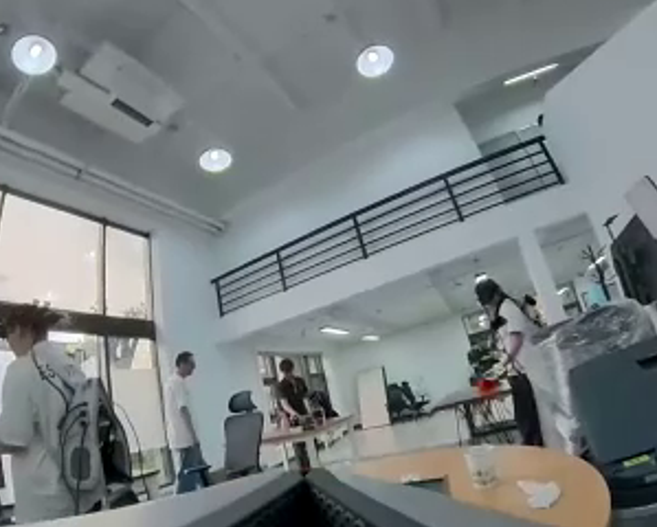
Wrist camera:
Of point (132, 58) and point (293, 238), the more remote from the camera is point (293, 238).
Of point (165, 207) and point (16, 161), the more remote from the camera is point (165, 207).
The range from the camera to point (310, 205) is 5.8 m.
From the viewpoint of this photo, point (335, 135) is 6.0 m away.
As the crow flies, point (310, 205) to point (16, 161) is 4.6 m.
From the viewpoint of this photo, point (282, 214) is 6.0 m away.
